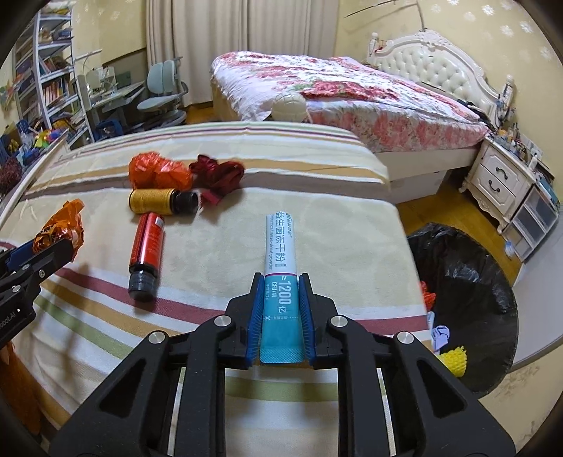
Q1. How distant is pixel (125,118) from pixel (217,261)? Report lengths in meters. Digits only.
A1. 2.955

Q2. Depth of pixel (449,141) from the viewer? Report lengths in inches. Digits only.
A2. 34.3

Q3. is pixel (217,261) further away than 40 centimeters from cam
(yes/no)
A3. No.

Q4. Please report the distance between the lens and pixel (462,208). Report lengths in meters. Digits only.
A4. 1.201

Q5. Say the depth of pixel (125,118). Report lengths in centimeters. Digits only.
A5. 192.9

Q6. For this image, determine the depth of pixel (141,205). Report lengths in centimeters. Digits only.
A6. 17.0

